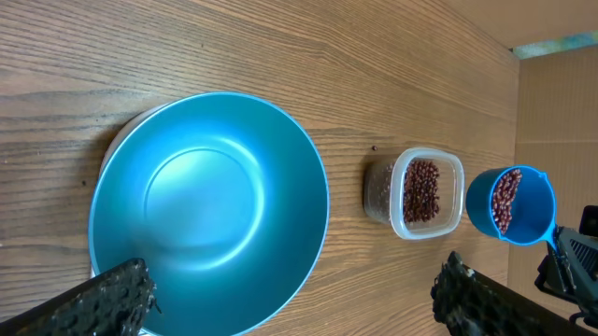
Need the left-right offset of the round blue bowl at pixel (210, 204) wrt the fingertips. In meters, please. Use signs: + is right.
-0.077
find the forward offset of the small blue scoop at pixel (533, 225) from the fingertips along the tool axis
In meters, please.
0.207
If I wanted my jaws lined up with the small blue scoop at pixel (533, 225), how far would I slide sideways, in meters? Count right as positive.
0.264
How far is the round blue bowl at pixel (210, 204) from where the picture was taken, in meters?
0.263
